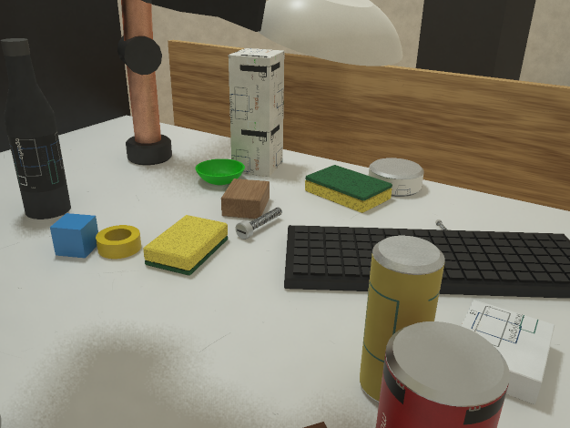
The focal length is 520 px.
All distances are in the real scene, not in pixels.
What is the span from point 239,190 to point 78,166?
1.088 ft

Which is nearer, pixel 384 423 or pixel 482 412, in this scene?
pixel 482 412

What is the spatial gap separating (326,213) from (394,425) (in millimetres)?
447

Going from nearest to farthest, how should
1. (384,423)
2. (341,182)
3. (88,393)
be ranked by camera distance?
(384,423) → (88,393) → (341,182)

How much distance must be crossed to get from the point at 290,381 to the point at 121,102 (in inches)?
35.24

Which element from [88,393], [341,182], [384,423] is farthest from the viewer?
[341,182]

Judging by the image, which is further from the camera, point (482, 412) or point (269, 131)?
point (269, 131)

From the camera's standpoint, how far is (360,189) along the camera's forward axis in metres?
0.764

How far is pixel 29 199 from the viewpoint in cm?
70.8

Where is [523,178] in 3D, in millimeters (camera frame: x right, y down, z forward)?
(434, -64, 955)

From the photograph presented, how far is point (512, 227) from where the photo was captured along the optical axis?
28.39 inches

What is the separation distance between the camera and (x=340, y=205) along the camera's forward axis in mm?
776

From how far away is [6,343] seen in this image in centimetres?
49.0

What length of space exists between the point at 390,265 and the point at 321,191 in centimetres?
42.5

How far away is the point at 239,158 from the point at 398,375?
1.999 feet

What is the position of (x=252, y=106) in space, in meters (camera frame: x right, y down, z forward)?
(-0.051, -0.170, 0.826)

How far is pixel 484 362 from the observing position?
0.317m

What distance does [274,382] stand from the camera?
45.1 cm

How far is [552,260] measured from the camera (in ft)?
1.995

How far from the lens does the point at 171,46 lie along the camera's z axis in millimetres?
1271

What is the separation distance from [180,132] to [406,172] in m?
0.499

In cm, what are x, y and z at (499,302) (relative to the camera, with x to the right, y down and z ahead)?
(22.9, 9.5, 56.1)
